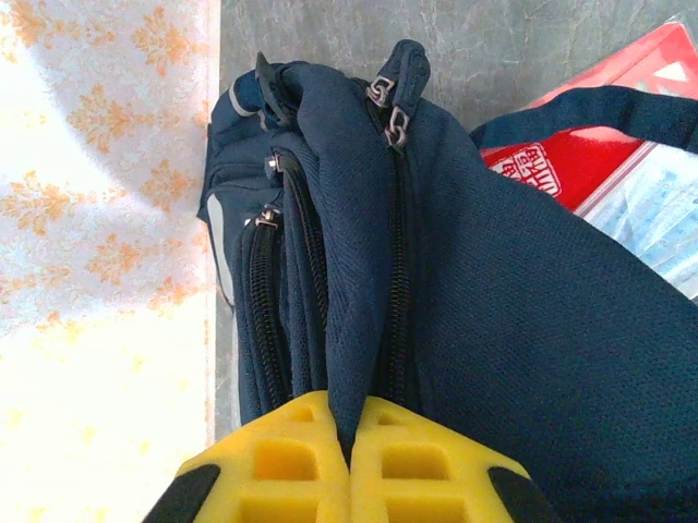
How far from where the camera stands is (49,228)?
0.39 meters

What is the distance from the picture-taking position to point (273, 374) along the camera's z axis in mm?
116

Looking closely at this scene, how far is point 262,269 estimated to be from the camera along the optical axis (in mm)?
127

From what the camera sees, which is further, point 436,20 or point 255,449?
point 436,20

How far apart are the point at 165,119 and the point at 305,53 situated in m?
0.18

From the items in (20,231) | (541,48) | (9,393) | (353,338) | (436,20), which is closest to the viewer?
(353,338)

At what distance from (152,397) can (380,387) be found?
54.9cm

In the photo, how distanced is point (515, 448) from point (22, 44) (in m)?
0.43

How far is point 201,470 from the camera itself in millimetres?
62

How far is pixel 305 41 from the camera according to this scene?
0.36 m

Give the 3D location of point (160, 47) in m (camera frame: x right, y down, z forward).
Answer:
(-0.187, -0.205, 0.411)

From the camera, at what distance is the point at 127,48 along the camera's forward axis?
388 mm

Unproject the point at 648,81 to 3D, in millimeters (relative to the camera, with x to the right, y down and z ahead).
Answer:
(160, -96, 228)

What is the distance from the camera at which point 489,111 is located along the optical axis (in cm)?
28.5

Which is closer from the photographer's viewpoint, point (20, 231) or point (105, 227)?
point (20, 231)

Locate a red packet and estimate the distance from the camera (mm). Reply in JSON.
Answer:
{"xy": [567, 163], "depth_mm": 260}

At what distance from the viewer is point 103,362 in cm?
47.7

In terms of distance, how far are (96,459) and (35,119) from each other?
40.1 cm
